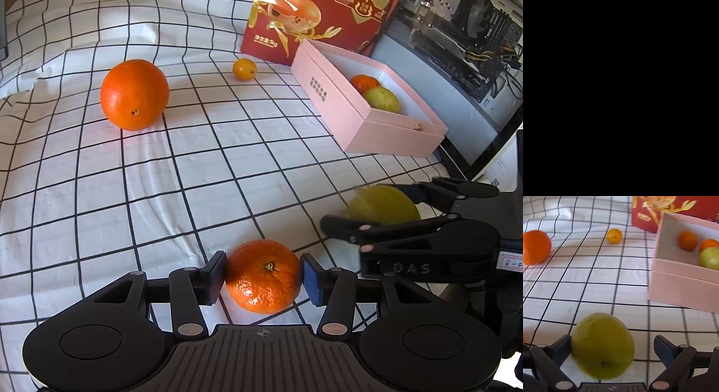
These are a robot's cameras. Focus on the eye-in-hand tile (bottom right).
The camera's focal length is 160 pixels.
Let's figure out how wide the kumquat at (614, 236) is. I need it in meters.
0.034 meters.

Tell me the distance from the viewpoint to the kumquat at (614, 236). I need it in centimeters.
32.2 centimeters.

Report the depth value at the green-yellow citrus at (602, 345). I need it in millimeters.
98 millimeters.

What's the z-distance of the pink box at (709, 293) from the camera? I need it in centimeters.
18.1 centimeters.

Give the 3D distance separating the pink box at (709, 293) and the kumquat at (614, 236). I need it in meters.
0.220 meters.

